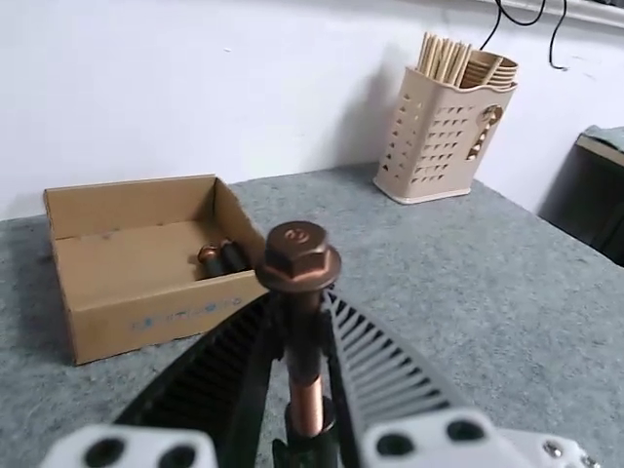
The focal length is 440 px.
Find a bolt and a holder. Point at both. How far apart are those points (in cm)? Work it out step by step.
Bolt: pixel (299, 254), depth ~ 10.3 cm
Holder: pixel (445, 136), depth ~ 53.6 cm
Difference in the image plane ~ 20.5 cm
Depth difference = 53.6 - 10.3 = 43.3 cm
Distance = sqrt(difference in the image plane**2 + depth difference**2) = sqrt(20.5**2 + 43.3**2) = 47.9 cm
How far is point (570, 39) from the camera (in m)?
0.77
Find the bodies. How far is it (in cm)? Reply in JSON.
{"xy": [234, 257], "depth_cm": 39.2}
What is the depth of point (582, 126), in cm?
99.9
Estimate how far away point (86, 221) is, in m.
0.39
